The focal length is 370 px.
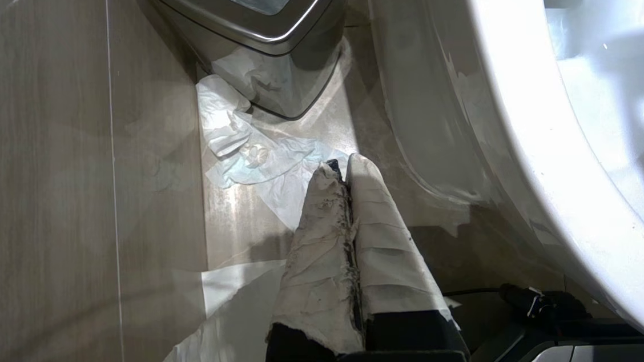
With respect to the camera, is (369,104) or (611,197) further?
(369,104)

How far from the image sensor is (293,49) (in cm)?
39.4

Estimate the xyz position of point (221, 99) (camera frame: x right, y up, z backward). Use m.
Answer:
(-0.171, 0.138, -0.627)

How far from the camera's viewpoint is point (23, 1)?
26.6 cm

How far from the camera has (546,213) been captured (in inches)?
9.95

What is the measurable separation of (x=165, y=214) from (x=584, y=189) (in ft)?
1.480

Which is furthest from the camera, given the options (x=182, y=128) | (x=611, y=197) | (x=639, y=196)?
(x=182, y=128)

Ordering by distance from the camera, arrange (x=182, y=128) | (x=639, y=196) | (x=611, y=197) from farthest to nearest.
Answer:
(x=182, y=128)
(x=639, y=196)
(x=611, y=197)

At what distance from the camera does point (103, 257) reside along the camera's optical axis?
341mm

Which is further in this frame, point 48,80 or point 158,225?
point 158,225

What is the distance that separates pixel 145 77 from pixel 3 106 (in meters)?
0.242

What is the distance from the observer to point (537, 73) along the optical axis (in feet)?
0.832

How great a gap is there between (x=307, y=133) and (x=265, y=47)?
0.285 meters

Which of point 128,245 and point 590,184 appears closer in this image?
point 590,184

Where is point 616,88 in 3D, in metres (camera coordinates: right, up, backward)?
(0.322, 0.102, -0.419)

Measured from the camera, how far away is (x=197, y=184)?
2.049ft

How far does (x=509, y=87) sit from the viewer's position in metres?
0.252

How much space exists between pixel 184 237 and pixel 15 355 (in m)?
0.310

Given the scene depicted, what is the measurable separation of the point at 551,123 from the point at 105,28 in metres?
0.417

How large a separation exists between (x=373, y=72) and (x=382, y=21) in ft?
0.281

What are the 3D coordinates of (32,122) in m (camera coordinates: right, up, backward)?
(-0.213, 0.043, -0.263)

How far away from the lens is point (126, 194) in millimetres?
392

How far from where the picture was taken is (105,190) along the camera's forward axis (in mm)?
354
